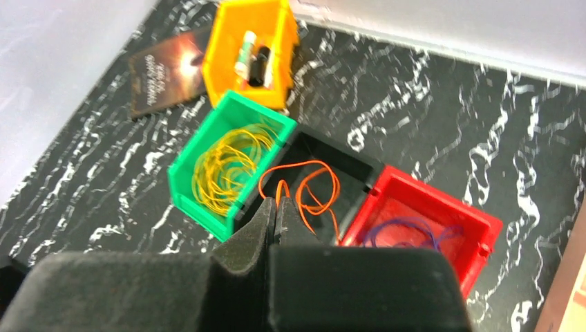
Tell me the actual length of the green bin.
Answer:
7.1 inches
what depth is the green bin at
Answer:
17.2 inches
